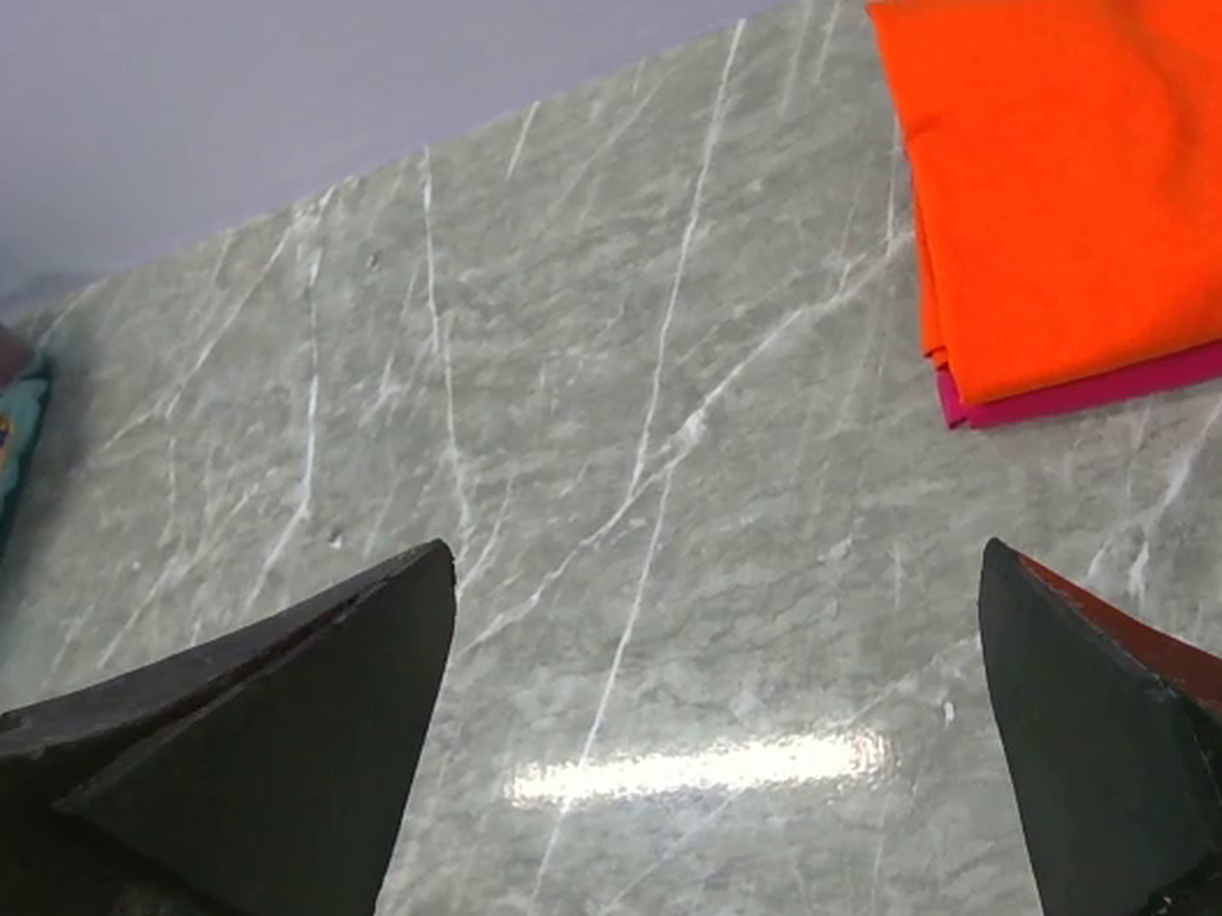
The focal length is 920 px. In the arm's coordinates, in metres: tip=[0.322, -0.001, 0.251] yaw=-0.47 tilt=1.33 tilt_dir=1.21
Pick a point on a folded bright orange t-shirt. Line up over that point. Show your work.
Folded bright orange t-shirt: pixel (1167, 135)
Spot straight below the gripper: (991, 745)
Error right in the image: about 0.103 m
Error up in the image: about 0.218 m
Image right, in the arm's axes = (cos(yaw), sin(yaw)) = (cos(-0.47), sin(-0.47)) = (0.892, -0.453)
Image up, in the arm's axes = (-sin(yaw), cos(yaw)) = (0.453, 0.892)
Move = error right * image right + error up * image up = 0.103 * (0.892, -0.453) + 0.218 * (0.453, 0.892) = (0.191, 0.148) m
Goal = tip + move = (0.322, -0.001) + (0.191, 0.148) = (0.513, 0.147) m
Length of the move = sqrt(0.191^2 + 0.148^2) = 0.242 m
Lined up already (within 0.02 m)? 0.242 >= 0.02, so no
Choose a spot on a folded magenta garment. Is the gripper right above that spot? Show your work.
Folded magenta garment: pixel (1190, 374)
Spot straight below the gripper: (991, 745)
Error right in the image: about 0.095 m
Error up in the image: about 0.135 m
Image right, in the arm's axes = (cos(yaw), sin(yaw)) = (cos(-0.47), sin(-0.47)) = (0.892, -0.453)
Image up, in the arm's axes = (-sin(yaw), cos(yaw)) = (0.453, 0.892)
Move = error right * image right + error up * image up = 0.095 * (0.892, -0.453) + 0.135 * (0.453, 0.892) = (0.146, 0.077) m
Goal = tip + move = (0.322, -0.001) + (0.146, 0.077) = (0.468, 0.076) m
Length of the move = sqrt(0.146^2 + 0.077^2) = 0.165 m
Lined up (within 0.02 m)? 0.165 >= 0.02, so no
